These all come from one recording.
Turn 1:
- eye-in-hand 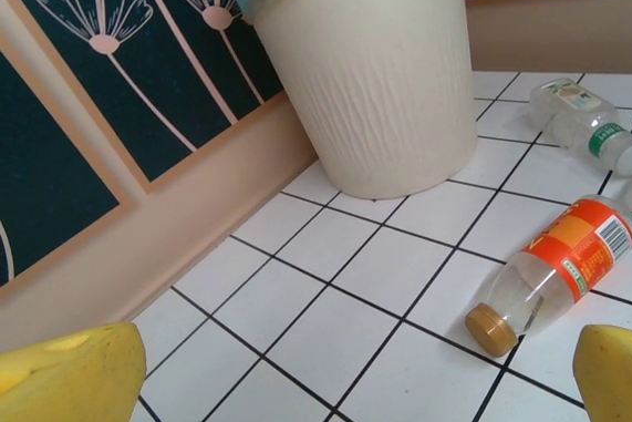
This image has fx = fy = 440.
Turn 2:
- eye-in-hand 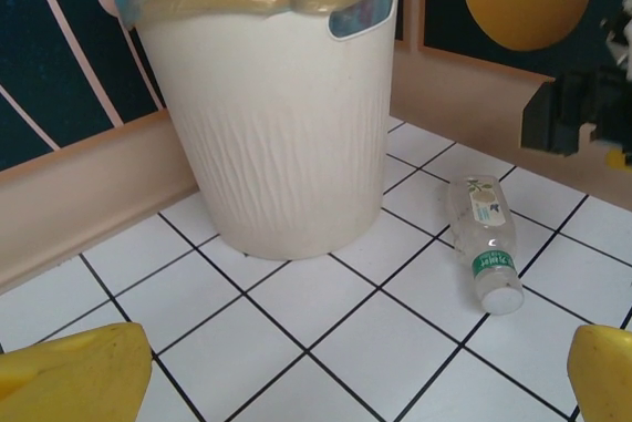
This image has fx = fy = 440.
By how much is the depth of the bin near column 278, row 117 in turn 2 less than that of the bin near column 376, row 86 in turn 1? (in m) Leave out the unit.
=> 0.092
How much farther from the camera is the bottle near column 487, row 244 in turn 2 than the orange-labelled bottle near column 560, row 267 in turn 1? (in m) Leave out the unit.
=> 0.100
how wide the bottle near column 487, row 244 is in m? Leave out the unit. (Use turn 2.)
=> 0.065
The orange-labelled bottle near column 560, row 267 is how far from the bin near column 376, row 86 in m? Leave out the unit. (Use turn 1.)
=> 0.248
